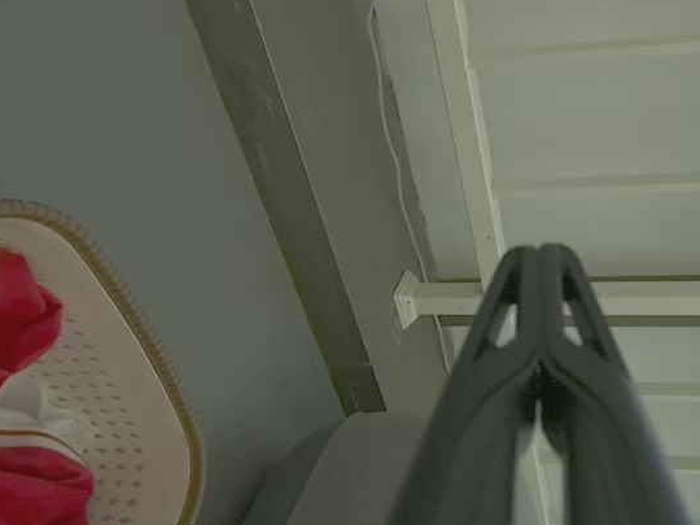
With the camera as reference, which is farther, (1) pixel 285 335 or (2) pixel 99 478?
(1) pixel 285 335

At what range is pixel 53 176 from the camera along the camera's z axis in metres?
0.567

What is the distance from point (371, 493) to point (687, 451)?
2.368 feet

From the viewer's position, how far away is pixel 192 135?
712 mm

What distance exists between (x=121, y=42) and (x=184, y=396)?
333 millimetres

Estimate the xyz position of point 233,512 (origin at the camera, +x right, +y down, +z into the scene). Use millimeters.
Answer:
(-123, 277, 764)

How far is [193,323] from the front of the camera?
712 millimetres

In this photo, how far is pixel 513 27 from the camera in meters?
0.923

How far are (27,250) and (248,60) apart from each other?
1.188ft

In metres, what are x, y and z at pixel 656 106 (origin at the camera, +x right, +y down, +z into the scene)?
(0.465, -0.241, 0.892)

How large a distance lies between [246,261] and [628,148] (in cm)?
60.4

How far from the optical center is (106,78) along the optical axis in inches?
24.07

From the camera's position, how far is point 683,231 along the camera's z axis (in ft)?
3.166

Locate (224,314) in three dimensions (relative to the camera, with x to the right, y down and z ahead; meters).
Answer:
(-0.133, 0.056, 0.758)

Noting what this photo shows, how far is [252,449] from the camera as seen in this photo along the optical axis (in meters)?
0.800

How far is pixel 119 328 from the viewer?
473mm

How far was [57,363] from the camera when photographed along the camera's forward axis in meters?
0.507

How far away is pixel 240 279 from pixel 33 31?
1.083 feet

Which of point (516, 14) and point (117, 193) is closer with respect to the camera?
point (117, 193)

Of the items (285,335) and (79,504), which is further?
(285,335)

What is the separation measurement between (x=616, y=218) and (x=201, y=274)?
65.9 cm
